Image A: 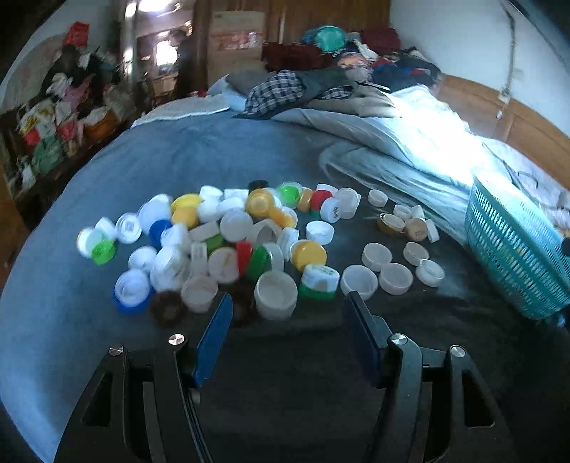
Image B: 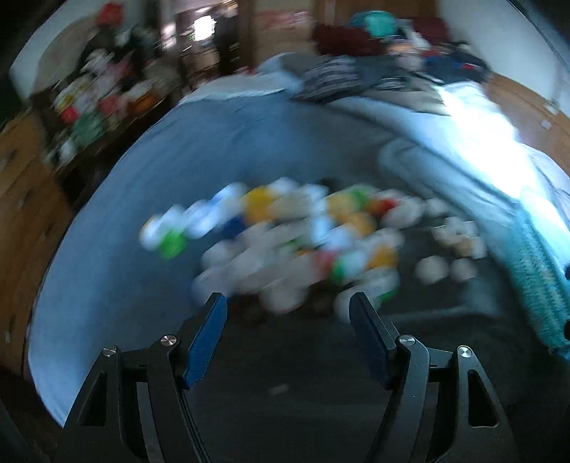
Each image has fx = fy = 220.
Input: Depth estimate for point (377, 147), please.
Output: roughly 43.5 centimeters
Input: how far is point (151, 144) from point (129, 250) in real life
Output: roughly 32.0 centimeters
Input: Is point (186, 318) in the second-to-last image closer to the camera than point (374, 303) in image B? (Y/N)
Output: Y
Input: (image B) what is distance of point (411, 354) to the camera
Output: roughly 6.3 centimeters
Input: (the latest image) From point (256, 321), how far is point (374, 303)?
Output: roughly 10.7 centimeters
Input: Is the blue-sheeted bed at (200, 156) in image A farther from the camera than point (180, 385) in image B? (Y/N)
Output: Y
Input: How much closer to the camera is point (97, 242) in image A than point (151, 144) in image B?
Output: 22.6 centimeters
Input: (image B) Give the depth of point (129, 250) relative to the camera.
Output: roughly 21.7 centimeters
